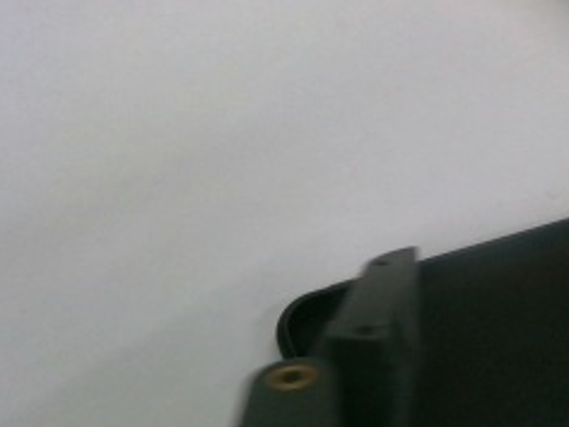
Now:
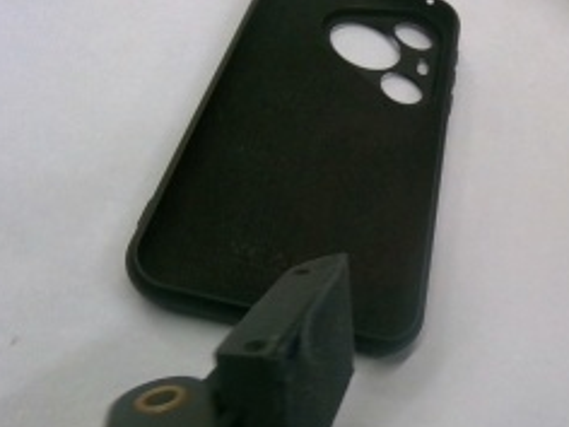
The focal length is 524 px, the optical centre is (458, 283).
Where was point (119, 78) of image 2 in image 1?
hidden
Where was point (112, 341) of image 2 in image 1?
out of view
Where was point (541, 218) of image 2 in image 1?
out of view
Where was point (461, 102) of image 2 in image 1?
out of view
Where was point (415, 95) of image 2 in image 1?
out of view
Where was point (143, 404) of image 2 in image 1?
on the gripper
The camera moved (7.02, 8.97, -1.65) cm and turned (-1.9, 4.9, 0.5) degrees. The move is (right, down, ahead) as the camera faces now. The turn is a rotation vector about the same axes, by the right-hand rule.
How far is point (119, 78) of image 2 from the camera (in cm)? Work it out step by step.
Match in image 1: hidden, so can't triangulate
Depth by eye: about 16.3 cm
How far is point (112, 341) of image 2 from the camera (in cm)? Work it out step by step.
Match in image 1: out of view, so can't triangulate
Depth by eye: about 12.7 cm
